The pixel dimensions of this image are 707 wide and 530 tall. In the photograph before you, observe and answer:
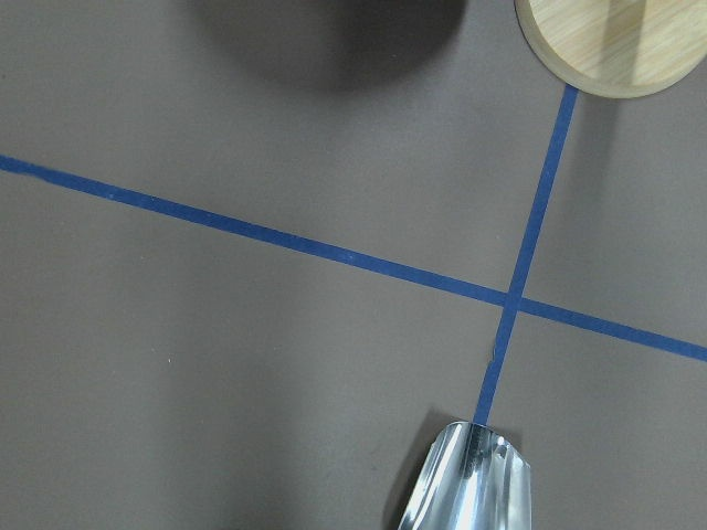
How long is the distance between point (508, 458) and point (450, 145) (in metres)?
0.22

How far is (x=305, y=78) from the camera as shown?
0.35m

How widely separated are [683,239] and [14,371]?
0.48 m

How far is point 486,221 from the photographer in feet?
1.18

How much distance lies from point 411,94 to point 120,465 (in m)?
0.33

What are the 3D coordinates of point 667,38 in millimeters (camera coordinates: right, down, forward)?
(216, -155, 350)

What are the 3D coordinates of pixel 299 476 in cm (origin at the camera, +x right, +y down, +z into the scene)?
(-3.8, 14.8, 35.4)

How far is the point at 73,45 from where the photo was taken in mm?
348

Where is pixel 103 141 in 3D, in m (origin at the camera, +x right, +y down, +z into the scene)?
(-0.172, -0.083, 0.349)

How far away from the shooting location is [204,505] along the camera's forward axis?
352mm

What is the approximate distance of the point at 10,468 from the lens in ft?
1.14

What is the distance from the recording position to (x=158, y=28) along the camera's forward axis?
35.0 cm

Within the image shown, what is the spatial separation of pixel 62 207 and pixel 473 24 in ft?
1.02

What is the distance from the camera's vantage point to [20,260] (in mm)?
347

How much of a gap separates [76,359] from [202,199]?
0.456ft

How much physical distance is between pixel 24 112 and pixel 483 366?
361 millimetres

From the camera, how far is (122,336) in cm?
35.0

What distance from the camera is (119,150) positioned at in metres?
0.35
